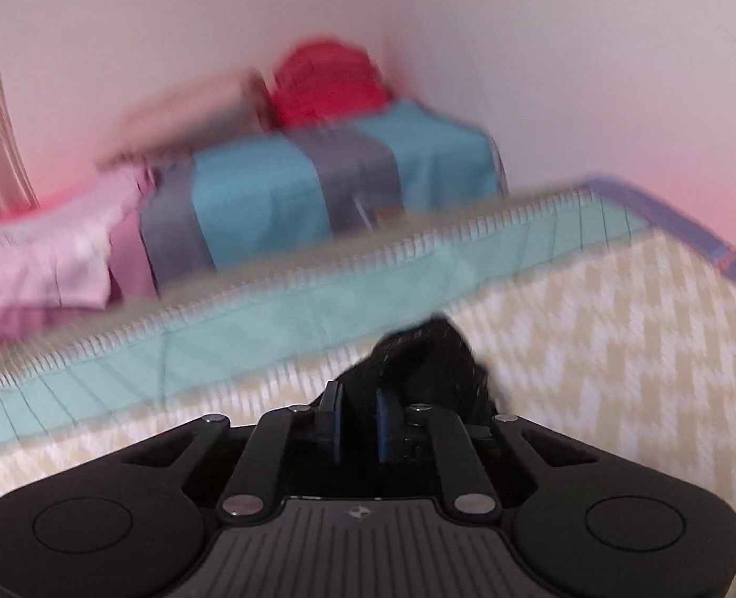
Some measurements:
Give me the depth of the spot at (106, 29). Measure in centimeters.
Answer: 90.4 centimeters
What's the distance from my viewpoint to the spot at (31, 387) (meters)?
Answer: 0.272 meters
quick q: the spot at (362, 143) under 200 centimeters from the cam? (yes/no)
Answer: yes
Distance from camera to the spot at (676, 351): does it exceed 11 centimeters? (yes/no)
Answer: yes
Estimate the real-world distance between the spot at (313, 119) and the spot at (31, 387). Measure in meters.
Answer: 1.102 meters
